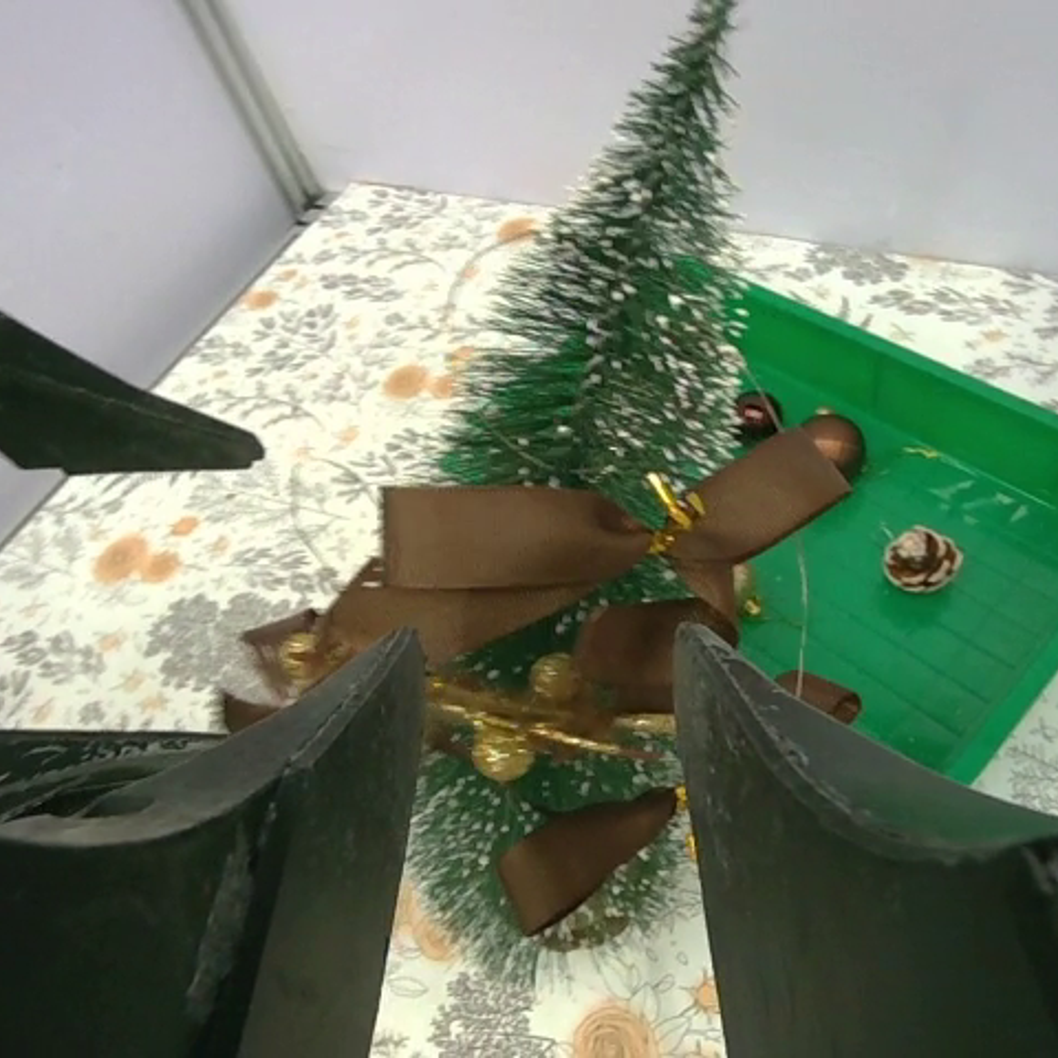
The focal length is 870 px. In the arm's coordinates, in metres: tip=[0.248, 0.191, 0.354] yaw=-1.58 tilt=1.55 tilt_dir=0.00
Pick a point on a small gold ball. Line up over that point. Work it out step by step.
Small gold ball: pixel (556, 682)
Going straight down, the gripper lands at: (726, 1015)
Error right in the picture ≈ -0.008 m
Error up in the picture ≈ 0.019 m
Picture right, in the arm's axes = (cos(yaw), sin(yaw)) = (cos(-1.58), sin(-1.58)) = (-0.009, -1.000)
Picture up, in the arm's axes = (-sin(yaw), cos(yaw)) = (1.000, -0.009)
Move = error right × picture right + error up × picture up = -0.008 × (-0.009, -1.000) + 0.019 × (1.000, -0.009) = (0.019, 0.008) m
Goal = tip + move = (0.248, 0.191) + (0.019, 0.008) = (0.267, 0.199) m
Distance to move = √(0.019² + 0.008²) = 0.021 m
Lined up to begin with (within 0.02 m)? 0.021 ≥ 0.02, so no
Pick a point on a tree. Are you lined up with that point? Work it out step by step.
Tree: pixel (600, 391)
Going straight down, the gripper lands at: (726, 1015)
Error right in the picture ≈ 0.013 m (measured in the arm's xy plane; from this camera angle, the point appears left of the landing spot)
Error up in the picture ≈ 0.061 m
Picture right, in the arm's axes = (cos(yaw), sin(yaw)) = (cos(-1.58), sin(-1.58)) = (-0.009, -1.000)
Picture up, in the arm's axes = (-sin(yaw), cos(yaw)) = (1.000, -0.009)
Move = error right × picture right + error up × picture up = 0.013 × (-0.009, -1.000) + 0.061 × (1.000, -0.009) = (0.061, -0.014) m
Goal = tip + move = (0.248, 0.191) + (0.061, -0.014) = (0.309, 0.177) m
Distance to move = √(0.061² + (-0.014)²) = 0.063 m
Lined up (within 0.02 m)? 0.063 ≥ 0.02, so no
